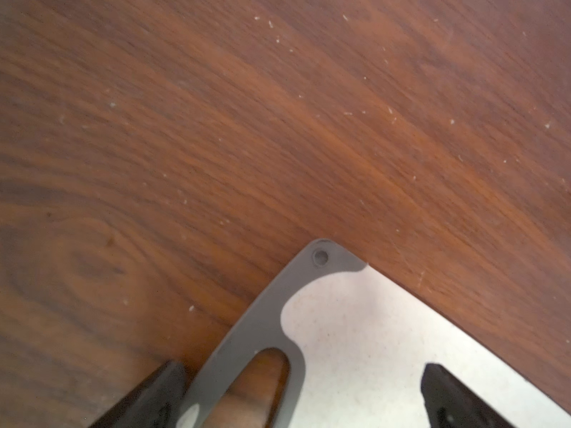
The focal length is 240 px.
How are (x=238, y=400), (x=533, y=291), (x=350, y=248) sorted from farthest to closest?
(x=533, y=291) > (x=350, y=248) > (x=238, y=400)

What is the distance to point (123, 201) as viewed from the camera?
0.10 meters

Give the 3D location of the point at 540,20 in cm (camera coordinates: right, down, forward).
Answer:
(20.1, -14.3, 18.4)

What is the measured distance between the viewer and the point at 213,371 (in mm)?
99

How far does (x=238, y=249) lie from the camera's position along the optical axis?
11.0cm

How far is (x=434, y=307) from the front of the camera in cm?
12.6

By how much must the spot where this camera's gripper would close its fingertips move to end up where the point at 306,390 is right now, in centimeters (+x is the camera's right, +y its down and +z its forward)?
(0.2, 1.8, 1.1)

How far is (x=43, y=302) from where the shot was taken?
3.68 inches

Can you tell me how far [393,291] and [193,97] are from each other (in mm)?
132

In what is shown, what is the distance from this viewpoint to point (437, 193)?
138 mm

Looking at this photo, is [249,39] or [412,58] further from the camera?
[412,58]

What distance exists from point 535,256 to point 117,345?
239 millimetres

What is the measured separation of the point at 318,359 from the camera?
10.6 centimetres

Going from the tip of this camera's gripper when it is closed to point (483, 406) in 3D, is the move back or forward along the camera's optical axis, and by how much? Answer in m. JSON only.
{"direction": "back", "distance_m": 0.030}

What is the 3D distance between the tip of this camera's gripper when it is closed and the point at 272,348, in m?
0.02

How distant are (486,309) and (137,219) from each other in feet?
0.62

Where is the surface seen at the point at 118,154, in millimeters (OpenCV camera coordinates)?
(-69, -23, 107)

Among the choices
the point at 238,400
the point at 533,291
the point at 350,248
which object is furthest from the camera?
the point at 533,291

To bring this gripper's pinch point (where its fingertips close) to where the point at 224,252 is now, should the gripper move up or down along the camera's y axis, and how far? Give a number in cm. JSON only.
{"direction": "up", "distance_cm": 3.9}

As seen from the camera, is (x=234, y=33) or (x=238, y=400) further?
(x=234, y=33)

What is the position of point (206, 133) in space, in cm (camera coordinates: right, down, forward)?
(-3.6, -3.4, 11.6)

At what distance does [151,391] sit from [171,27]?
141 millimetres

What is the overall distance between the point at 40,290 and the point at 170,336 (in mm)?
48

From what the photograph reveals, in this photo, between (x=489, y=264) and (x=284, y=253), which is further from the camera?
(x=489, y=264)

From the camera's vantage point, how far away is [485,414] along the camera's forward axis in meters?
0.06

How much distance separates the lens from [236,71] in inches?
4.90

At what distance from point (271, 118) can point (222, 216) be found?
5.2 centimetres
